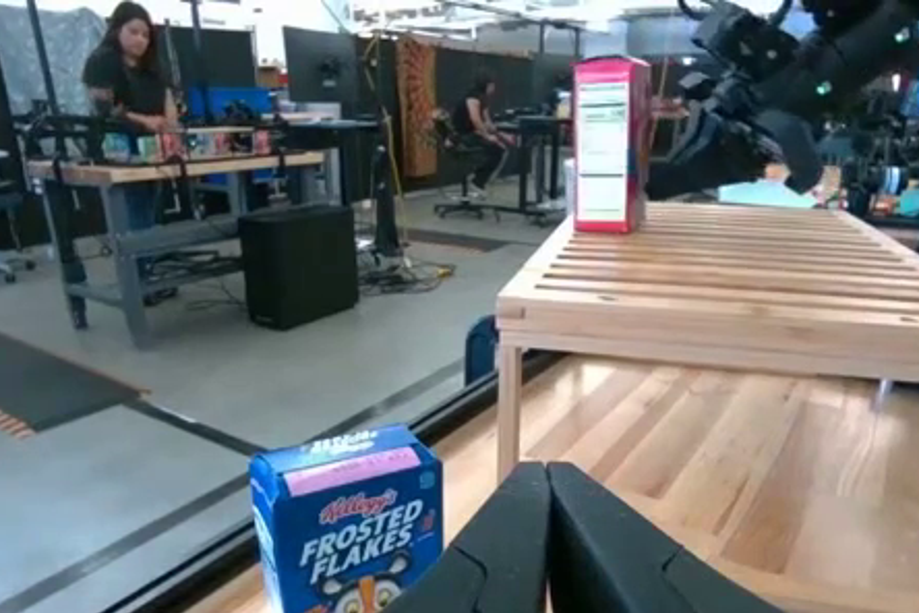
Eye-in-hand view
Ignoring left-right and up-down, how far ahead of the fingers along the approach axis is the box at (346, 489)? 13.6 centimeters
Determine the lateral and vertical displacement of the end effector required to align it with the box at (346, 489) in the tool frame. Left by 6.7 centimeters, down by 7.5 centimeters
